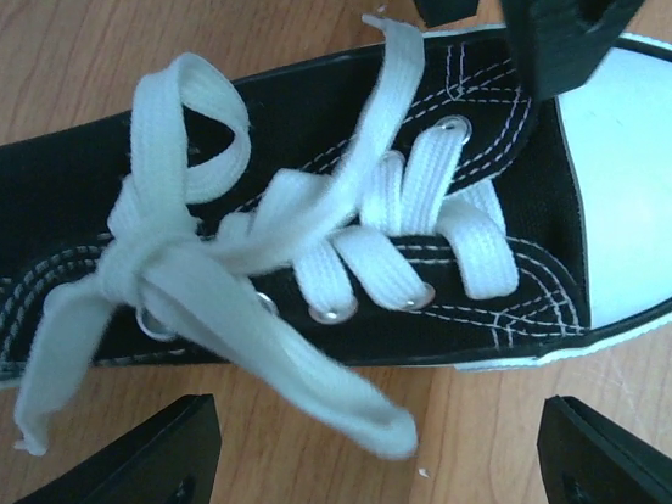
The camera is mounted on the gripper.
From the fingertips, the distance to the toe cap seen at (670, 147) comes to 3 in.
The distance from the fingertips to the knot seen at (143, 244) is 2 in.
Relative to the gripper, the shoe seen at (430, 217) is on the right.
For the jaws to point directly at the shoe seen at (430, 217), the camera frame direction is up.
